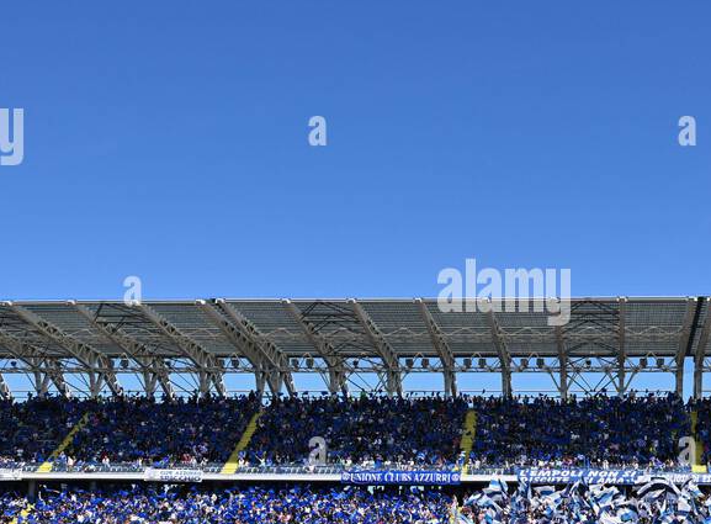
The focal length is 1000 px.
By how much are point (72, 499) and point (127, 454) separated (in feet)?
12.5

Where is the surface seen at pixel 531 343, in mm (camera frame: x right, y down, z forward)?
(9068, 4192, 50862)

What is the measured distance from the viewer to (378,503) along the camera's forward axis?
47.2 m

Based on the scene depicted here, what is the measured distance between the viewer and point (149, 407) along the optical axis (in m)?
58.1

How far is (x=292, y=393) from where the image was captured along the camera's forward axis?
2253 inches

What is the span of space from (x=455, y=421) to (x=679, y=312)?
14143 millimetres

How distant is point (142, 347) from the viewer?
5616 centimetres

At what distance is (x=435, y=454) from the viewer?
166ft

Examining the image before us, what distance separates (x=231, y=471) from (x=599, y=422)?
1908cm

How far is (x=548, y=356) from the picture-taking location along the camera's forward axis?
174ft

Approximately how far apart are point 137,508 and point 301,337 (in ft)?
37.9

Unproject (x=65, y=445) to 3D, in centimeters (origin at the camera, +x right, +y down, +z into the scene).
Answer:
(-1516, 985, 5526)

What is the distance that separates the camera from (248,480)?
50824mm

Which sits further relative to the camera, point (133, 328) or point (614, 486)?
point (133, 328)

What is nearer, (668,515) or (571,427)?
(668,515)

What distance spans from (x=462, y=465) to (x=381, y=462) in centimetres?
415

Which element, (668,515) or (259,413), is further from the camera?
(259,413)

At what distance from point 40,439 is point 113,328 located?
8.07m

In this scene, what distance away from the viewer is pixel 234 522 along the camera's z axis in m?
47.0

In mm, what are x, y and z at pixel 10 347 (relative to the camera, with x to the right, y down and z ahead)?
(-18774, 4861, 58463)

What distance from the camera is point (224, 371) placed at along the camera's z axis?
58198 mm
